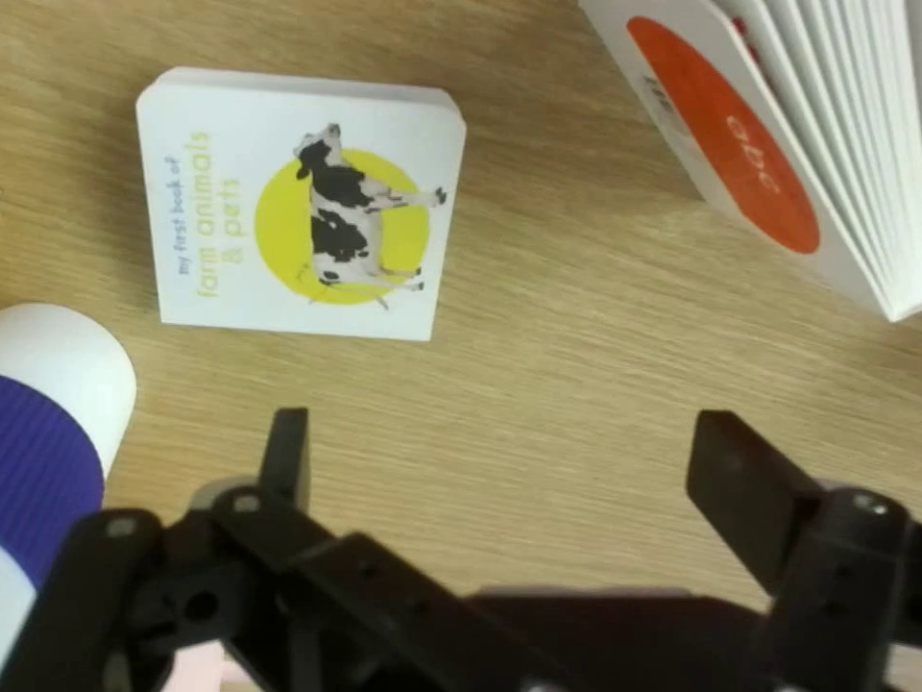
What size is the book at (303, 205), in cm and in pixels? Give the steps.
Real span ≈ 10.0 cm
Edge pixels: (145, 193), (451, 218)
Span in the image = √((451 − 145)² + (218 − 193)²) = 307 px
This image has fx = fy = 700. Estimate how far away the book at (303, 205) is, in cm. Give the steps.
Depth = focal length × real span / span in the image = 700 × 10.0 / 307 = 22.8 cm
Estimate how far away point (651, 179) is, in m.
0.25
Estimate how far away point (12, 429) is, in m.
0.20
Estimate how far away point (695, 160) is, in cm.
22.9
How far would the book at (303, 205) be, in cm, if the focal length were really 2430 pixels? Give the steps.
Depth = focal length × real span / span in the image = 2430 × 10.0 / 307 = 79.2 cm
